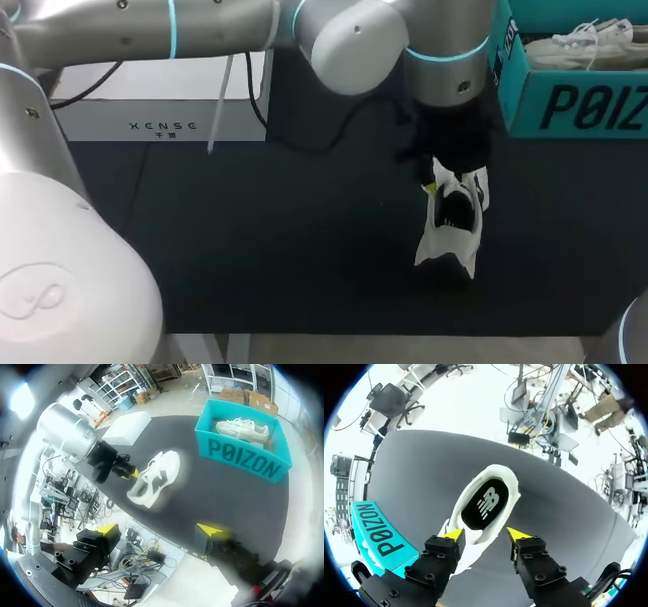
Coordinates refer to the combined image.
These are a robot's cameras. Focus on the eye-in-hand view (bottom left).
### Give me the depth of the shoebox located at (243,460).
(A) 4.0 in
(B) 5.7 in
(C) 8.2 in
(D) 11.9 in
D

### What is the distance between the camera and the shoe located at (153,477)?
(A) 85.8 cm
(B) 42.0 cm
B

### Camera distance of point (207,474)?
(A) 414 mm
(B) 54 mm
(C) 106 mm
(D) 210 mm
A

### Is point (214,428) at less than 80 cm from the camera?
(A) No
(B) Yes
B

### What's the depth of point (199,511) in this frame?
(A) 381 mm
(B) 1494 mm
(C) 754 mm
A

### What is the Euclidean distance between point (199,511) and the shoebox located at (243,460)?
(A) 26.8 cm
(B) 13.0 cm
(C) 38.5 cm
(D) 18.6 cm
A

